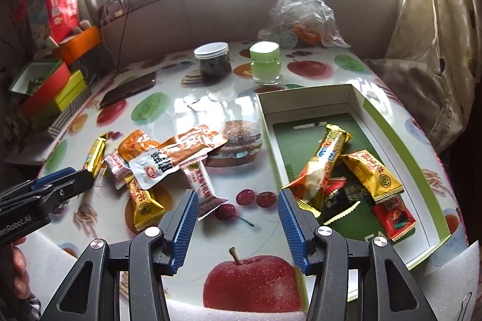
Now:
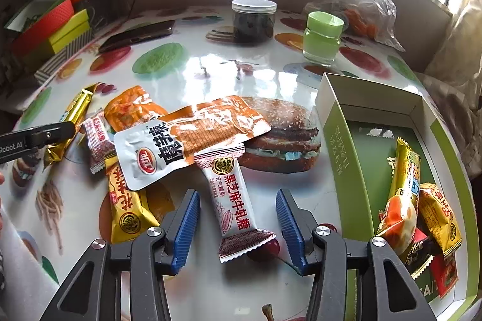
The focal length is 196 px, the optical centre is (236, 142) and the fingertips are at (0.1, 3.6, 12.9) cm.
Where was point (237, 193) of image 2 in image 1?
[202, 178]
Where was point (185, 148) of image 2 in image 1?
[173, 161]
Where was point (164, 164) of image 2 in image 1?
[161, 172]
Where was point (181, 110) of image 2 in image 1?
[168, 140]
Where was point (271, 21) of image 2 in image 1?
[227, 59]
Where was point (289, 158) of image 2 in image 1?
[239, 156]
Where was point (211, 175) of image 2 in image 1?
[188, 172]
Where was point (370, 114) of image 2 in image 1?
[305, 113]
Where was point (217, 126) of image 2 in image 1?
[191, 145]
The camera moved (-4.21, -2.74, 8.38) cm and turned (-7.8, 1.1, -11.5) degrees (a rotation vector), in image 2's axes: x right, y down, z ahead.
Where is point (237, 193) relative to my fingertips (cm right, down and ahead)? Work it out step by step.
Match in image 1: (202, 178)
Lens distortion: small
Without the rotation = (202, 178) rotated by (7.8, -1.1, 11.5) degrees = (195, 143)
Shift in y = 143 - 193 = -50 px
Pixels from centre = 143 - 142 = 1 px
Depth = (focal length × move down - pixels from centre × move ahead) / shift = (196 × (-2.74) - 1 × 8.38) / (-50) = (-537.04 - 8.38) / (-50) = -545.42 / (-50) = 10.9 cm
Right of the camera = (x - centre x) × depth / focal length = (237 - 236) × 10.9 / 196 = 0.1 cm
Down from the camera = (y - centre y) × depth / focal length = (193 - 142) × 10.9 / 196 = 2.8 cm
Offset = (right, down, depth) - fingertips = (0.1, 2.8, 10.9) - (0.1, 3.6, 12.9) = (0.0, -0.8, -2.0) cm
If I closed now, would that point be between the fingertips? maybe
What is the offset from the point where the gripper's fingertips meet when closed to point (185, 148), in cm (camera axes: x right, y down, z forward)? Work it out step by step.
Match in image 1: (173, 161)
Lens distortion: small
Without the rotation = (173, 161) rotated by (7.8, -1.1, 11.5) degrees = (169, 121)
Shift in y = 121 - 148 = -27 px
Pixels from centre = 121 - 142 = -21 px
Depth = (focal length × move down - pixels from centre × move ahead) / shift = (196 × (-2.74) - (-21) × 8.38) / (-27) = (-537.04 - (-175.98)) / (-27) = -361.06 / (-27) = 13.4 cm
Right of the camera = (x - centre x) × depth / focal length = (185 - 236) × 13.4 / 196 = -3.5 cm
Down from the camera = (y - centre y) × depth / focal length = (148 - 142) × 13.4 / 196 = 0.4 cm
Offset = (right, down, depth) - fingertips = (-3.5, 0.4, 13.4) - (0.1, 3.6, 12.9) = (-3.6, -3.2, 0.5) cm
If I closed now, would that point be between the fingertips? no
